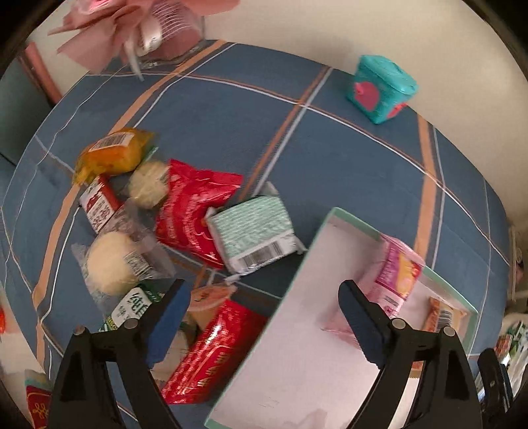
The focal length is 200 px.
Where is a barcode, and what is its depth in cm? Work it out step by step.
Position in the image: (272, 250)
Opposite edges: (245, 265), (280, 247)
Size in pixels = √((280 - 245)² + (265 - 247)²) = 39 px
Real size ≈ 3.0 cm
Depth = focal length · real size / size in pixels = 200 · 3.0 / 39 = 15.4 cm
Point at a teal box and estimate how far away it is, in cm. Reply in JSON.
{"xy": [380, 88], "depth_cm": 18.7}
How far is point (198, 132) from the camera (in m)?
0.211
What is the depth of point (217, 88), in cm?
23.4
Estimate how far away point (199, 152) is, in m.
0.204
